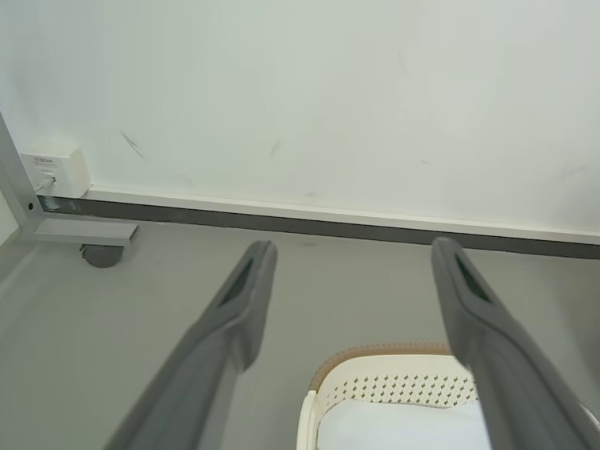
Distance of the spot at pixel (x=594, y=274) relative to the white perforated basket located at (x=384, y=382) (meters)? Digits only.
0.610
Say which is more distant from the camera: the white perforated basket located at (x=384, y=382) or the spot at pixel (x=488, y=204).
spot at pixel (x=488, y=204)
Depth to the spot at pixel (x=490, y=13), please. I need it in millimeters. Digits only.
548
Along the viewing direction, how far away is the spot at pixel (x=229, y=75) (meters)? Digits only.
0.660
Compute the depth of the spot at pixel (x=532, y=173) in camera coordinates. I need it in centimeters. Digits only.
70.0
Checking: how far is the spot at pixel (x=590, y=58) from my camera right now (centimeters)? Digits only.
56.2
